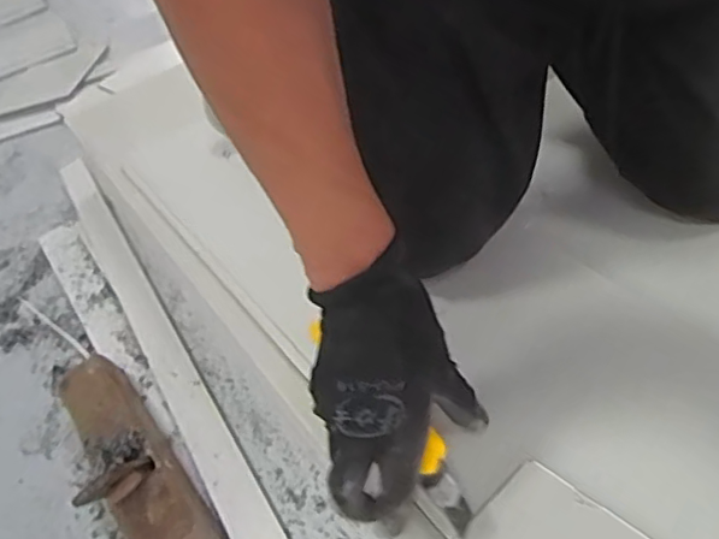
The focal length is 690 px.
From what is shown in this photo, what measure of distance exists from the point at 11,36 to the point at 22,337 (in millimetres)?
1124

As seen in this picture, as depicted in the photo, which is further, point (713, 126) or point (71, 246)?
point (71, 246)

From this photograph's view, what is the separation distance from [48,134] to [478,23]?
1.024m

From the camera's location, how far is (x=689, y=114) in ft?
1.577

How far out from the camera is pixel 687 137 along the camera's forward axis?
1.599ft

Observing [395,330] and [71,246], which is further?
[71,246]

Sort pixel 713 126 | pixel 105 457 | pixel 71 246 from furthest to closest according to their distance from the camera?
1. pixel 71 246
2. pixel 105 457
3. pixel 713 126

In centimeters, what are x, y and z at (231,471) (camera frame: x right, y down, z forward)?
(-11.1, 18.1, 63.0)

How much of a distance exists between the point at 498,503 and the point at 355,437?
9.5 centimetres

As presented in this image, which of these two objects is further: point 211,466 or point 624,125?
point 211,466

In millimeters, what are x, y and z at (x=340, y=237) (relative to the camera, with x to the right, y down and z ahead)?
(-9, -17, 392)

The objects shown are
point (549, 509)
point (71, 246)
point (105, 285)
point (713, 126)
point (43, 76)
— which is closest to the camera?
point (549, 509)

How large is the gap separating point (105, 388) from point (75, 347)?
167 mm

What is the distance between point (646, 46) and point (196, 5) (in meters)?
0.310

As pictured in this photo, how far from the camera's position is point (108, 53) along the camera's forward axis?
152.0 centimetres

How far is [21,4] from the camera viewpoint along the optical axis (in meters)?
1.944

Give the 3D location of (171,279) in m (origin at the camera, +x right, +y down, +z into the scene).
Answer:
(-0.222, 0.014, 0.878)

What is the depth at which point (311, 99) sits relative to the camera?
37.1 centimetres

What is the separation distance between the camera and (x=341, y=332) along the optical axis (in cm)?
39.5

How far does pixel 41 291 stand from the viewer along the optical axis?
939mm

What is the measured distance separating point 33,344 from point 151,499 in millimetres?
360

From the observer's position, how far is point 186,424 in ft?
2.259

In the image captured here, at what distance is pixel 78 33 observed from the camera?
5.508 ft
